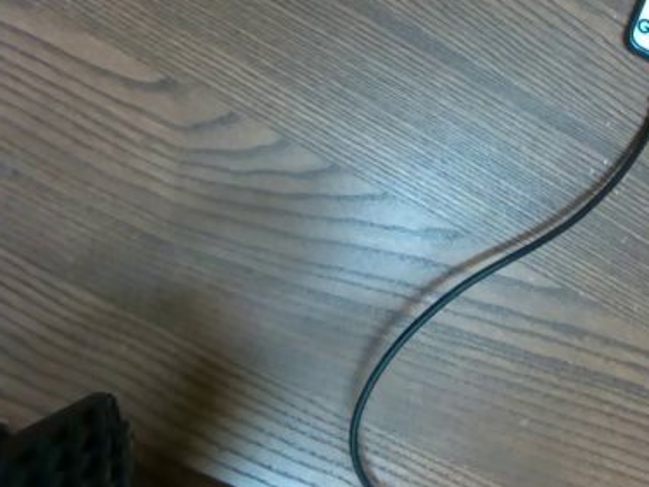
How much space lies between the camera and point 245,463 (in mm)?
320

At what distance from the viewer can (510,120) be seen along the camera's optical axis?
1.034 feet

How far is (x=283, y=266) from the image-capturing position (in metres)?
0.317

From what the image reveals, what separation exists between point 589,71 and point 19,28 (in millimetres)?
317

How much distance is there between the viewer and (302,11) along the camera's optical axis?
31.3 cm

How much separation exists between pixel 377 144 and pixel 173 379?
0.560ft

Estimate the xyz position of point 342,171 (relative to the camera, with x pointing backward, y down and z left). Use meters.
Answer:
(-0.316, -0.040, -0.011)

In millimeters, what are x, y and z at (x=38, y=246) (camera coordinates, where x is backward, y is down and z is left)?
(-316, 1, 149)

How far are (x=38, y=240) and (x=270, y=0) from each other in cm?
17.9

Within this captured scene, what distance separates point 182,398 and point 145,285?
0.210ft

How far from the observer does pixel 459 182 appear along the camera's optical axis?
0.316 m

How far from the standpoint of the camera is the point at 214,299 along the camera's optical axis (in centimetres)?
31.7

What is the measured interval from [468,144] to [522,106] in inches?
1.56

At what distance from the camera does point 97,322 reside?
317 mm

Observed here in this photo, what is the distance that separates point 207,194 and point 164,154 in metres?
0.031

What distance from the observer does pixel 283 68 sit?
1.030 feet

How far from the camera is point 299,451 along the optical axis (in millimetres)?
320

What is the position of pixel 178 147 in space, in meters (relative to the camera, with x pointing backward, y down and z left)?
(-0.315, -0.052, 0.078)
